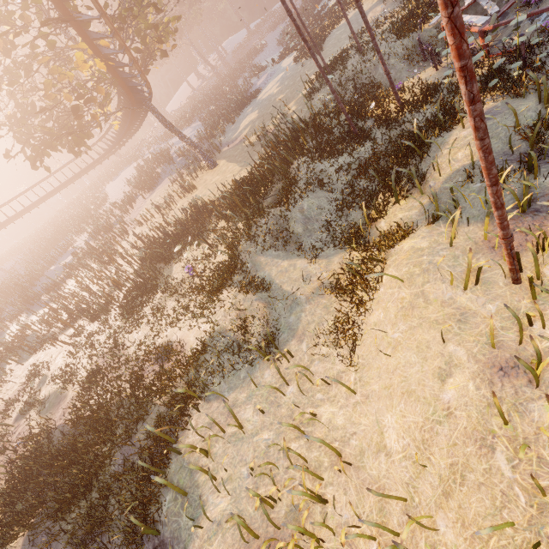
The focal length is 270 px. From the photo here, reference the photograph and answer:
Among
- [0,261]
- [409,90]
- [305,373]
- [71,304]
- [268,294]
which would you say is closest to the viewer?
[305,373]

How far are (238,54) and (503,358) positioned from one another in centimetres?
8819

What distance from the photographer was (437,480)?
183 inches

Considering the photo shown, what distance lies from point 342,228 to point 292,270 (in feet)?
8.62

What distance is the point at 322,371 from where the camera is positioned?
767 centimetres

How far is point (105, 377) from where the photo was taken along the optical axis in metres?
11.4

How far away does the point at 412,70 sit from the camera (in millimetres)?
14125

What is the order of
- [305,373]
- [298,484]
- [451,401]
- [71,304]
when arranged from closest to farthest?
[451,401]
[298,484]
[305,373]
[71,304]

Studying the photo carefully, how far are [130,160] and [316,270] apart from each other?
151 feet

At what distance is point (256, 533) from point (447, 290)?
6646mm

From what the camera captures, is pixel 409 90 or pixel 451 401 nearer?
pixel 451 401

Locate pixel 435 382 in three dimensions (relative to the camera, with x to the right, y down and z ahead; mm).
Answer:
(3078, 2061, 5254)

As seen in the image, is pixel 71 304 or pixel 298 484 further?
pixel 71 304

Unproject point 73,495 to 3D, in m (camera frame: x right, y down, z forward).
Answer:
(-5.91, 6.49, 8.07)

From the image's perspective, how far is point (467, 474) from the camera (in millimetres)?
4391

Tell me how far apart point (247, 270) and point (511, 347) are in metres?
8.23

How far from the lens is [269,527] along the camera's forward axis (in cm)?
572

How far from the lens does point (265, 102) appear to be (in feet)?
85.3

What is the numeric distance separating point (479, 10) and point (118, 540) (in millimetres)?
23300

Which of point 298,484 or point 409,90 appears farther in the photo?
point 409,90

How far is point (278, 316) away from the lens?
9539 mm

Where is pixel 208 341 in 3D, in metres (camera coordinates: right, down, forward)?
(-2.33, 2.36, 9.62)

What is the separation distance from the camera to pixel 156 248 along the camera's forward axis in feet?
56.7
